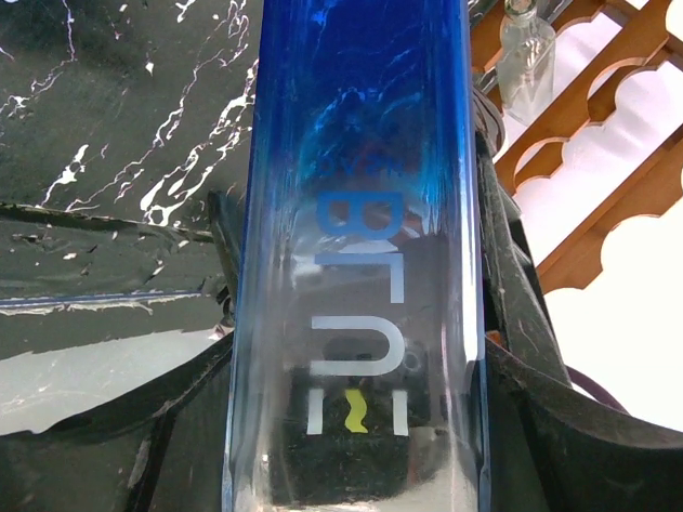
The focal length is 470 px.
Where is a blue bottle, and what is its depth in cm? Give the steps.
Position in the image: (356, 406)
Opposite edges: (244, 259), (480, 259)
Span in pixels = 480 − 244 = 236 px
Actual span ≈ 5.5 cm
Distance from the camera = focal length × actual span ÷ span in pixels = 470 × 5.5 ÷ 236 = 11.0 cm
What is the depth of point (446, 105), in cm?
12.1
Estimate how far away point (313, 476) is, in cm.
9.6
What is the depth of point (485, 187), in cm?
15.1
